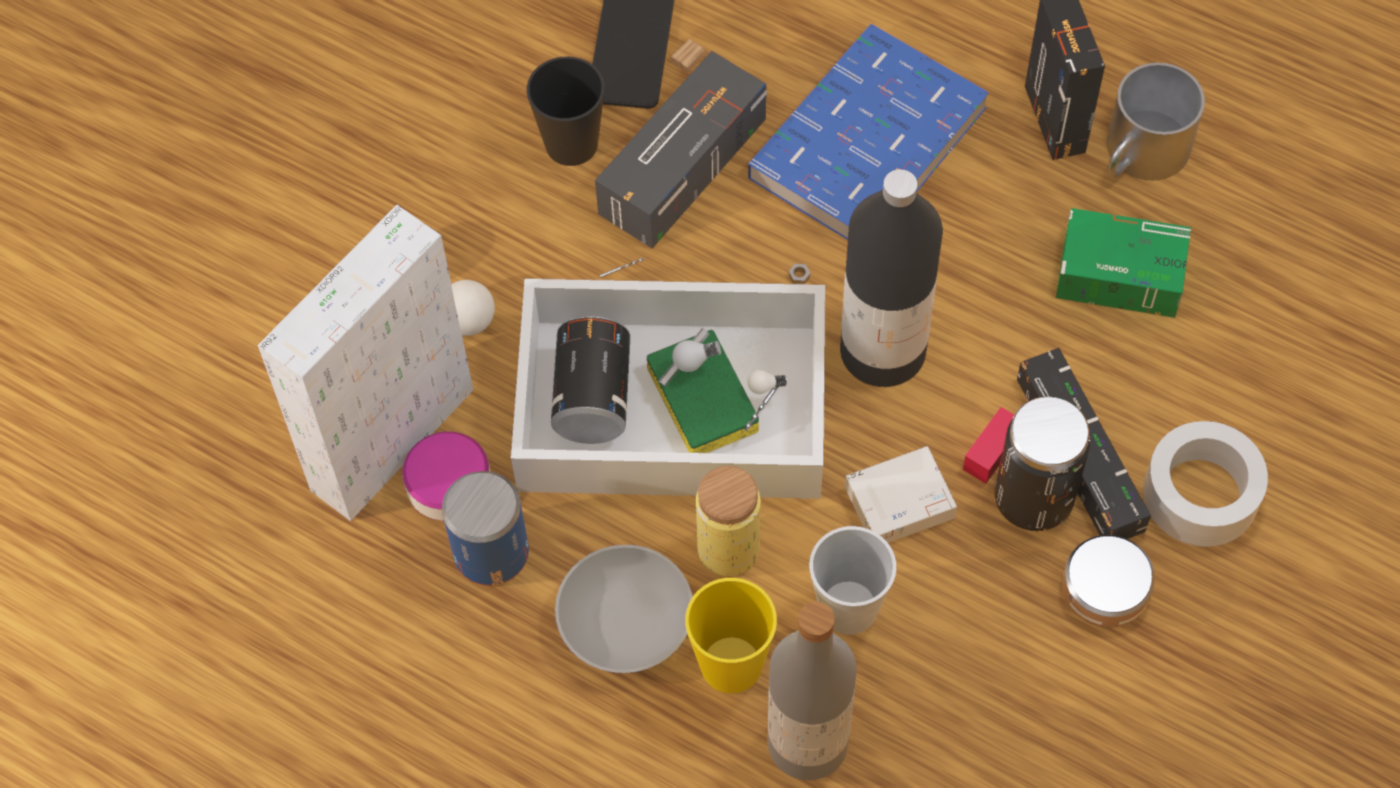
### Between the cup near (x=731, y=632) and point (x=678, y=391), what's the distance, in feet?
0.8 feet.

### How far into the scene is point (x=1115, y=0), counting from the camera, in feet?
8.8 feet.

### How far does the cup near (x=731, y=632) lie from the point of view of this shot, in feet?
7.7 feet.

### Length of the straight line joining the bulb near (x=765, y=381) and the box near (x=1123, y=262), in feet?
1.3 feet.

